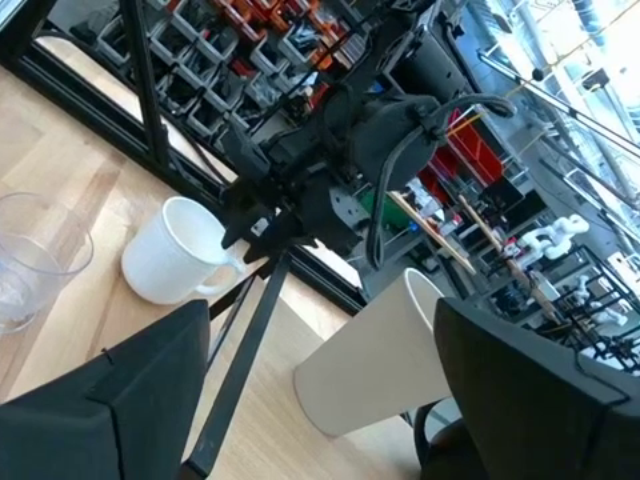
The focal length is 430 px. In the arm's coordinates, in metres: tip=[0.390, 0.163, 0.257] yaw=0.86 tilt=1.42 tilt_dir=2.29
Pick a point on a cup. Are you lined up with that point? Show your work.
Cup: pixel (175, 255)
Going straight down, the gripper lands: below the image
Error right in the image ≈ 0.025 m
Error up in the image ≈ 0.267 m
Image right, in the arm's axes = (cos(yaw), sin(yaw)) = (cos(0.86), sin(0.86)) = (0.652, 0.758)
Image up, in the arm's axes = (-sin(yaw), cos(yaw)) = (-0.758, 0.652)
Move = error right · image right + error up · image up = 0.025 · (0.652, 0.758) + 0.267 · (-0.758, 0.652) = (-0.186, 0.193) m
New position = tip + move = (0.390, 0.163) + (-0.186, 0.193) = (0.204, 0.356) m
Length of the move = √((-0.186)² + 0.193²) = 0.268 m
Lined up (within 0.02 m)? 0.268 ≥ 0.02, so no
